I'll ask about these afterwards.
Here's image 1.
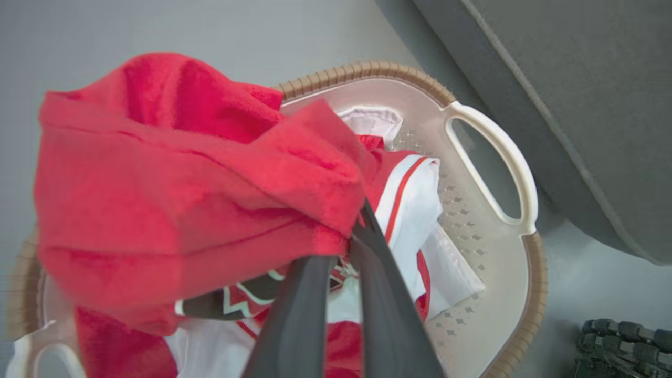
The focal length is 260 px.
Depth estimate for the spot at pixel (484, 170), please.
0.40 meters

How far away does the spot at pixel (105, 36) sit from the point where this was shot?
0.31 meters

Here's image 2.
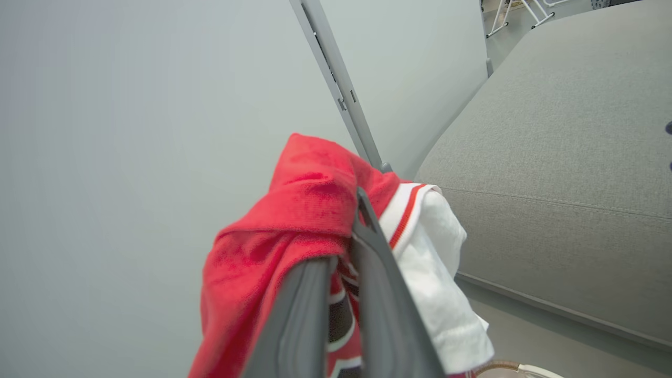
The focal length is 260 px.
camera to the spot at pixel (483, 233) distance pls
0.47 meters

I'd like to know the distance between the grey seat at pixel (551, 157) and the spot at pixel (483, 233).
0.17 meters

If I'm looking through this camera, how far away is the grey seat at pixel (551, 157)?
0.42 meters

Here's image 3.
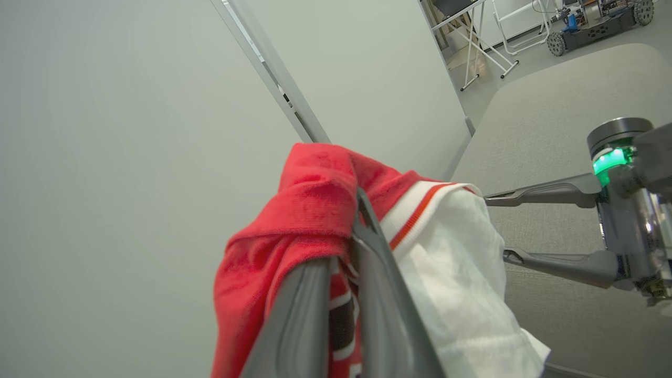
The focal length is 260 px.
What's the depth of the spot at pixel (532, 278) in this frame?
0.42 meters

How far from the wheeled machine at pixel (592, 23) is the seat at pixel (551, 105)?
1.70 meters

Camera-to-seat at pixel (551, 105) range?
0.73 meters

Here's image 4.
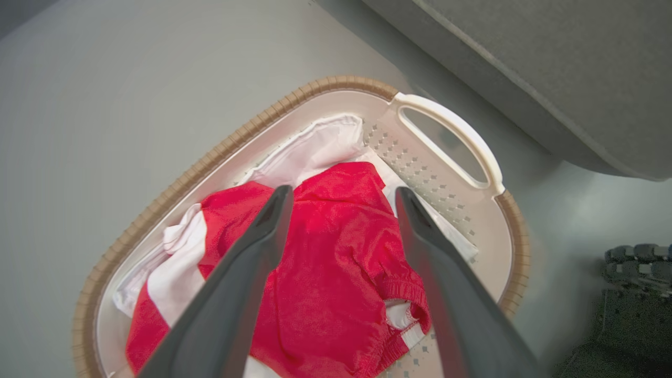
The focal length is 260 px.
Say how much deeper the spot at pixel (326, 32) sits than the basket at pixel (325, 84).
0.18 meters

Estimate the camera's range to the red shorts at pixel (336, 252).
0.24 meters

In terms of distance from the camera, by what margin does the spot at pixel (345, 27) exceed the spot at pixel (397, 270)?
0.19 meters

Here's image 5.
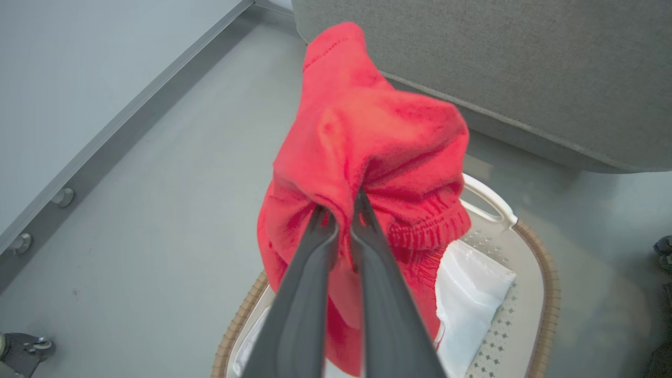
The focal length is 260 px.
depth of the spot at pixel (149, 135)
0.55 meters

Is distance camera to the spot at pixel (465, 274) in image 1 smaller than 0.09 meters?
No

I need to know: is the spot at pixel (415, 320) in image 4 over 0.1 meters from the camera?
Yes

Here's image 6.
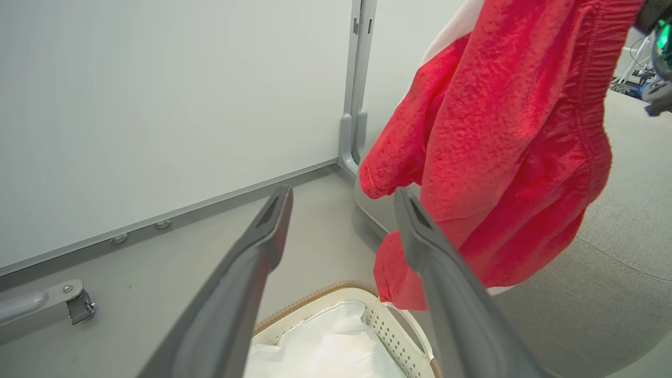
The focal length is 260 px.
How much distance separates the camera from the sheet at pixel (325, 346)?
0.48 meters

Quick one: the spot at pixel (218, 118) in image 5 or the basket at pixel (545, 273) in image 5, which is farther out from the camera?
The spot at pixel (218, 118) in image 5

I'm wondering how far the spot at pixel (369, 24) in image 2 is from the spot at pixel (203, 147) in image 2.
0.61 meters

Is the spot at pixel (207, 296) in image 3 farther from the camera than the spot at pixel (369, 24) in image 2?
No

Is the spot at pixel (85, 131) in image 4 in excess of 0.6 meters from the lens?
No

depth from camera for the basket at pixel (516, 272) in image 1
0.19 meters

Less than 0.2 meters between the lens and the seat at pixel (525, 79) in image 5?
No

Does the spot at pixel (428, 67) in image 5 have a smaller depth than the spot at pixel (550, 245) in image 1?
Yes

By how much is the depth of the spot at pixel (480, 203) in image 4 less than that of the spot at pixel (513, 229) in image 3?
0.26 meters

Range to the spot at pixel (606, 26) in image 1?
0.20 meters

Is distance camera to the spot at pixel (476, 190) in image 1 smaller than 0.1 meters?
No

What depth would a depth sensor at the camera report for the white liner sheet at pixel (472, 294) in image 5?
0.30 meters

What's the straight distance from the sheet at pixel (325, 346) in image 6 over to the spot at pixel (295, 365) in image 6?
0.06 meters

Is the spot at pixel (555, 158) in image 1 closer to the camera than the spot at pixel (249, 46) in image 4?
Yes

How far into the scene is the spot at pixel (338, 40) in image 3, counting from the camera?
0.83 meters

